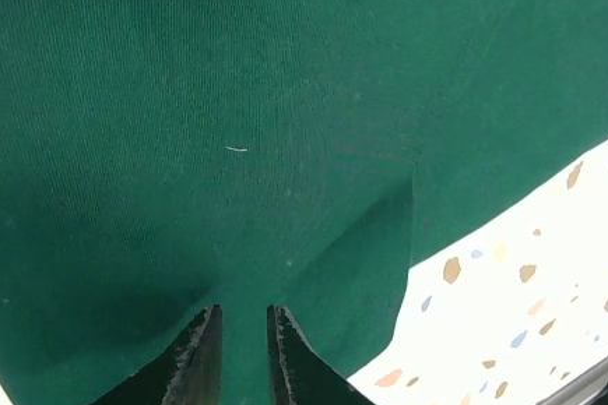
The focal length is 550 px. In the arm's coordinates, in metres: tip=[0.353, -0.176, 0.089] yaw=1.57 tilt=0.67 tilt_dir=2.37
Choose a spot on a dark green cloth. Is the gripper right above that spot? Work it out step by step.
Dark green cloth: pixel (51, 57)
Spot straight below the gripper: (203, 268)
Offset right in the image ≈ -0.038 m
Offset up in the image ≈ 0.066 m
Image right, in the arm's axes = (cos(yaw), sin(yaw)) = (cos(1.57), sin(1.57)) = (0.001, 1.000)
Image up, in the arm's axes = (-sin(yaw), cos(yaw)) = (-1.000, 0.001)
Move = offset right * image right + offset up * image up = -0.038 * (0.001, 1.000) + 0.066 * (-1.000, 0.001) = (-0.066, -0.038) m
Goal = tip + move = (0.353, -0.176) + (-0.066, -0.038) = (0.287, -0.214) m
Length of the move = sqrt((-0.066)^2 + (-0.038)^2) = 0.076 m
Lined up (within 0.02 m)? 0.076 >= 0.02, so no
